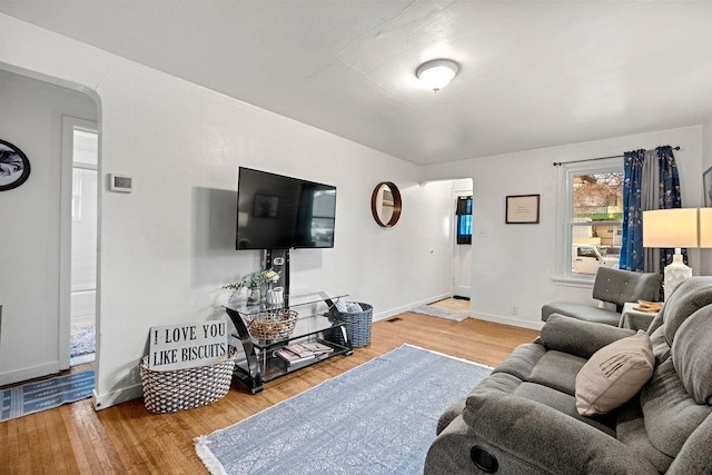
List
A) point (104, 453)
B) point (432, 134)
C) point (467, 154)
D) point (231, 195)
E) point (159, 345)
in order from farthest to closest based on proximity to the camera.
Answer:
1. point (467, 154)
2. point (432, 134)
3. point (231, 195)
4. point (159, 345)
5. point (104, 453)

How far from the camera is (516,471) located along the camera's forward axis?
951 millimetres

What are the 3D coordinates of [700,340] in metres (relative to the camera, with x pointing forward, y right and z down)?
(1.02, 1.11, 0.33)

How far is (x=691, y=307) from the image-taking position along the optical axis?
4.23ft

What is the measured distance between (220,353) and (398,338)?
1.98 m

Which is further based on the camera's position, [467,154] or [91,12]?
[467,154]

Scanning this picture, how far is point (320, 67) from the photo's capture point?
2.20m

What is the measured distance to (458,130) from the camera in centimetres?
345

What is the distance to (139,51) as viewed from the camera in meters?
2.07

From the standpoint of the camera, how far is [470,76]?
226 centimetres

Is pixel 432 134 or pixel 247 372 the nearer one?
pixel 247 372

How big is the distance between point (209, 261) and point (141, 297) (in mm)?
529

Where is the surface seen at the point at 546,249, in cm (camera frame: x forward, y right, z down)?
(408, 246, 16)

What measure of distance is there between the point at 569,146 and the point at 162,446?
486cm

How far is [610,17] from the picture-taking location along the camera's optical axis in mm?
1638

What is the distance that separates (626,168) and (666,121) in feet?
1.76

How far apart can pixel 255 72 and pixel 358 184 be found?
1955 millimetres

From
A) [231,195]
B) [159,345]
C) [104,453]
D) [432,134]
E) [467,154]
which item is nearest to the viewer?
[104,453]

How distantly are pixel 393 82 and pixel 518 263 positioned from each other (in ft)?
10.2

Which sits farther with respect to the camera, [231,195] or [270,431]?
[231,195]

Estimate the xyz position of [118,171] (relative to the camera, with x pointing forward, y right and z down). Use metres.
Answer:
(2.15, -1.61, -0.45)

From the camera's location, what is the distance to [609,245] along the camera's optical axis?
3.78m

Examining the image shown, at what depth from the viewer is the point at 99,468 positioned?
5.22 feet
